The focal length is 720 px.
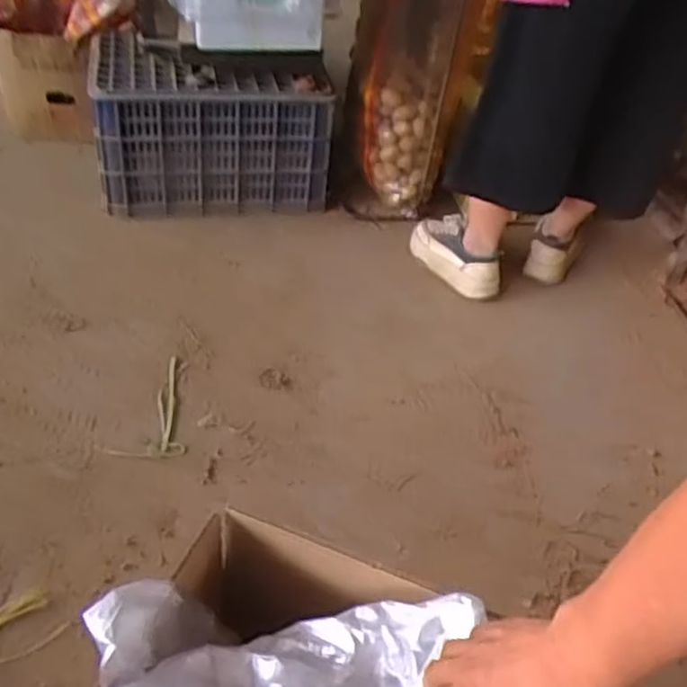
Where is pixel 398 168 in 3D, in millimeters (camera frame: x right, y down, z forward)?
(127, -402, 1647)

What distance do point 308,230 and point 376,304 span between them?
25.8 centimetres

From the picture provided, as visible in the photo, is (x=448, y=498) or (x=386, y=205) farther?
(x=386, y=205)

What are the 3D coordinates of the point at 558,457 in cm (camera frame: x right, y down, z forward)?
(37.2, 19.6, 123.7)

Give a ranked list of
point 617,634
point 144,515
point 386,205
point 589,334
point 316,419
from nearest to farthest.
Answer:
point 617,634 → point 144,515 → point 316,419 → point 589,334 → point 386,205

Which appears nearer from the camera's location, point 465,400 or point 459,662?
point 459,662

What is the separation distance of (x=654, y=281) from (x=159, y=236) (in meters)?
1.11

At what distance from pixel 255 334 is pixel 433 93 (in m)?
0.75

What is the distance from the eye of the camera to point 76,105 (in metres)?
1.75

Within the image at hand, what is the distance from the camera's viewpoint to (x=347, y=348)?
135.0 centimetres

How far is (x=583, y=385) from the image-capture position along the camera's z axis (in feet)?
4.53

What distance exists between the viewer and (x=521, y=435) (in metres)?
1.26

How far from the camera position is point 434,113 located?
1.58m

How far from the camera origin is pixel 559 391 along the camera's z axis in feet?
4.46

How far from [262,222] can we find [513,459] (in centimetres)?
77.1

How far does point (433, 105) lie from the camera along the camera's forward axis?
157.6 cm

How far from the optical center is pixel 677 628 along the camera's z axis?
0.40 metres

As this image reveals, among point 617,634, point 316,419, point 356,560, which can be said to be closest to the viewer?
point 617,634

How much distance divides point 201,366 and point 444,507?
1.616ft

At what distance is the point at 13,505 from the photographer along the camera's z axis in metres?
1.05

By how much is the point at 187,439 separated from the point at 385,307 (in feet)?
1.59

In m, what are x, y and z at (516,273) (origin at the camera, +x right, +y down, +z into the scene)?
(0.385, -0.155, 1.593)

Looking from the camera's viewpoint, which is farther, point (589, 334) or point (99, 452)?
point (589, 334)
